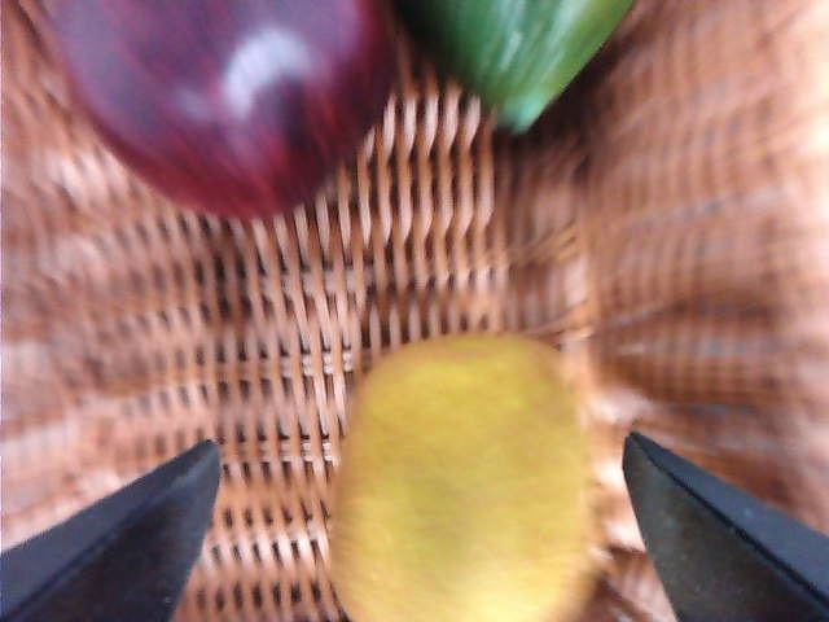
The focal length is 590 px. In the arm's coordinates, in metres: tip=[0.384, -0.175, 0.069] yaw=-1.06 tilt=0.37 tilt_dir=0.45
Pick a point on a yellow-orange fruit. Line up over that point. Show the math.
Yellow-orange fruit: at (466, 481)
Where the gripper would land: (429, 453)
Error right in the image ≈ 0.006 m
Error up in the image ≈ -0.001 m
Image right, in the arm's axes = (cos(yaw), sin(yaw)) = (cos(-1.06), sin(-1.06)) = (0.489, -0.872)
Image up, in the arm's axes = (-sin(yaw), cos(yaw)) = (0.872, 0.489)
Move = error right × image right + error up × image up = 0.006 × (0.489, -0.872) + (-0.001) × (0.872, 0.489) = (0.002, -0.006) m
New position = tip + move = (0.384, -0.175) + (0.002, -0.006) = (0.386, -0.181) m
Distance to move = √(0.002² + (-0.006)²) = 0.006 m
Lined up before the move (within 0.02 m)? 0.006 < 0.02, so yes
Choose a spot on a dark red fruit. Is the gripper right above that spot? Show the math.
Dark red fruit: at (222, 97)
Where the gripper would land: (429, 453)
Error right in the image ≈ -0.034 m
Error up in the image ≈ 0.065 m
Image right, in the arm's axes = (cos(yaw), sin(yaw)) = (cos(-1.06), sin(-1.06)) = (0.489, -0.872)
Image up, in the arm's axes = (-sin(yaw), cos(yaw)) = (0.872, 0.489)
Move = error right × image right + error up × image up = -0.034 × (0.489, -0.872) + 0.065 × (0.872, 0.489) = (0.040, 0.061) m
New position = tip + move = (0.384, -0.175) + (0.040, 0.061) = (0.424, -0.114) m
Distance to move = √(0.040² + 0.061²) = 0.073 m
Lined up (within 0.02 m)? 0.073 ≥ 0.02, so no
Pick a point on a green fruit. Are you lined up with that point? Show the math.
Green fruit: at (518, 44)
Where the gripper would land: (429, 453)
Error right in the image ≈ 0.016 m
Error up in the image ≈ 0.078 m
Image right, in the arm's axes = (cos(yaw), sin(yaw)) = (cos(-1.06), sin(-1.06)) = (0.489, -0.872)
Image up, in the arm's axes = (-sin(yaw), cos(yaw)) = (0.872, 0.489)
Move = error right × image right + error up × image up = 0.016 × (0.489, -0.872) + 0.078 × (0.872, 0.489) = (0.076, 0.024) m
New position = tip + move = (0.384, -0.175) + (0.076, 0.024) = (0.460, -0.151) m
Distance to move = √(0.076² + 0.024²) = 0.080 m
Lined up (within 0.02 m)? 0.080 ≥ 0.02, so no
